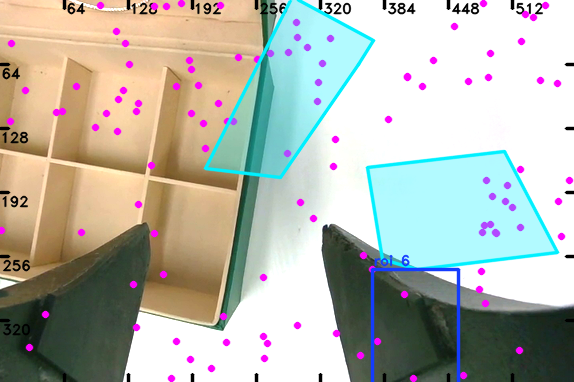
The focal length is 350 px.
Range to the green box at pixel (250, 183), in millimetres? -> The green box at pixel (250, 183) appears at a camera distance of 220 millimeters.
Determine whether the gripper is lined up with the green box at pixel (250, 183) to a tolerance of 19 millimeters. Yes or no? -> no
